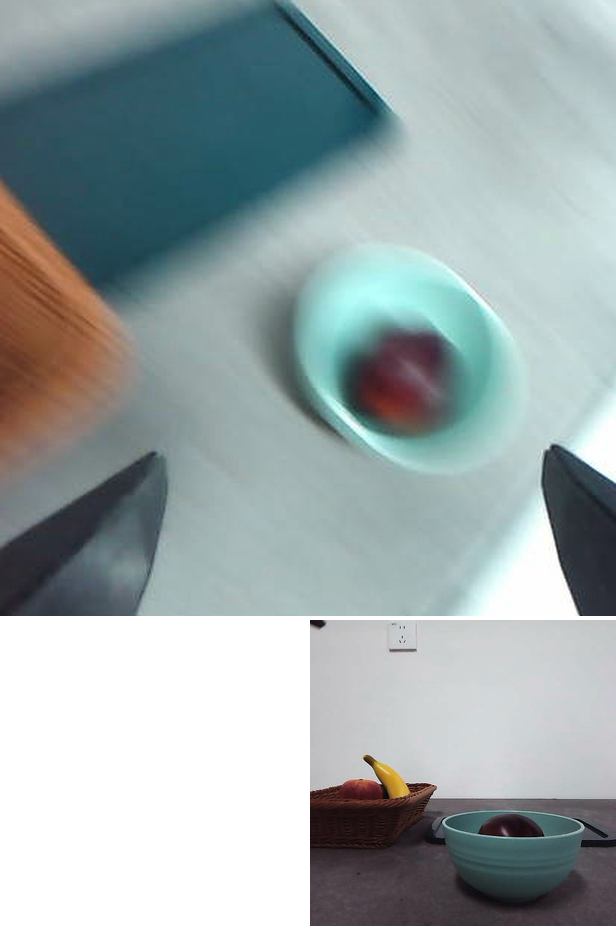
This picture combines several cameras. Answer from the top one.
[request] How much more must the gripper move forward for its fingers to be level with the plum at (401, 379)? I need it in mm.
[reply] 222 mm
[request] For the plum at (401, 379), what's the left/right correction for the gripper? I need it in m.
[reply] 0.023 m to the right
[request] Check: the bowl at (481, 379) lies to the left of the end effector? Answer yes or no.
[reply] no
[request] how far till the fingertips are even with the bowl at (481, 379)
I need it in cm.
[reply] 25.5 cm
